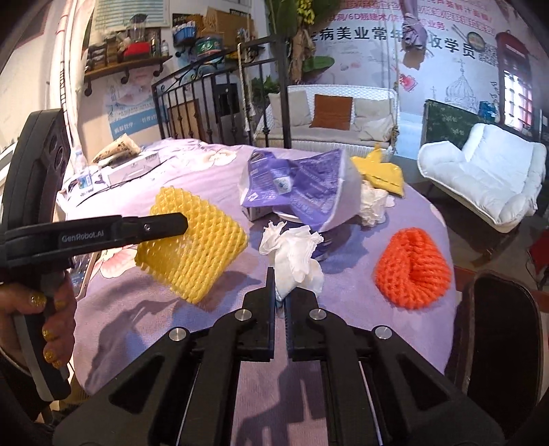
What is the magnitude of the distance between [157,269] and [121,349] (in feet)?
0.360

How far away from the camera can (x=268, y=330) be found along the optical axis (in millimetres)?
68

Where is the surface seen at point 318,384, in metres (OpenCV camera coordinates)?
(0.030, 0.122, 0.122)

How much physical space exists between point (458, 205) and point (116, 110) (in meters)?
2.791

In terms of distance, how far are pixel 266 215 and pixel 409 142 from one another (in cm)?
245.2

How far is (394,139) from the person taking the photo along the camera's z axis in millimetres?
1157

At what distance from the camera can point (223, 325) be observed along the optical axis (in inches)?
2.68

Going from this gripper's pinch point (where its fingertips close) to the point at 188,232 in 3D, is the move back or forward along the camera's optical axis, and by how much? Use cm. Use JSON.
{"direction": "forward", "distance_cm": 3.5}

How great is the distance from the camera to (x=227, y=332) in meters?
0.065

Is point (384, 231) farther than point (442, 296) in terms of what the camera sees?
Yes

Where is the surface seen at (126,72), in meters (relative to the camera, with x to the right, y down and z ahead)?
(-1.207, -1.188, 1.014)

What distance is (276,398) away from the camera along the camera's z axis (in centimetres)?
11.5

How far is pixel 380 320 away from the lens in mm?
164

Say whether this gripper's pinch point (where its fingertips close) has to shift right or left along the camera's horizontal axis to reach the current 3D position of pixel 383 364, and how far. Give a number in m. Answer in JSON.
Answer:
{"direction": "right", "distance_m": 0.033}

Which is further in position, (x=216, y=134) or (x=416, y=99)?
(x=416, y=99)

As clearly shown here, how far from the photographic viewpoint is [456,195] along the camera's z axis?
2.704 ft

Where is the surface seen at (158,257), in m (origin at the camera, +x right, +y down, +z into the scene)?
(-0.096, 0.028, 0.146)

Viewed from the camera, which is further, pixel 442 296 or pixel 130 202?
pixel 130 202

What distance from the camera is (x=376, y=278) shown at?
0.201m

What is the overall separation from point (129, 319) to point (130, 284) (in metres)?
0.058

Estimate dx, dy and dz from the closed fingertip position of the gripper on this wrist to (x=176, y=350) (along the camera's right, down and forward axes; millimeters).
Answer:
(-35, 6, -75)

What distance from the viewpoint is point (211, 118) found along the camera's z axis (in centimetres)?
122.4

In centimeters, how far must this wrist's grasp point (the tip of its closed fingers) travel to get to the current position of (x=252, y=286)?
9.9

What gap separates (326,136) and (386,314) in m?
1.514

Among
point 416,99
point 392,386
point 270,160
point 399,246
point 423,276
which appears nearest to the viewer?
point 392,386

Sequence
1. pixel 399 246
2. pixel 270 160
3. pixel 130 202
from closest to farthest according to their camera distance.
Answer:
pixel 399 246 → pixel 270 160 → pixel 130 202

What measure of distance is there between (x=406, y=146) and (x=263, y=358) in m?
2.666
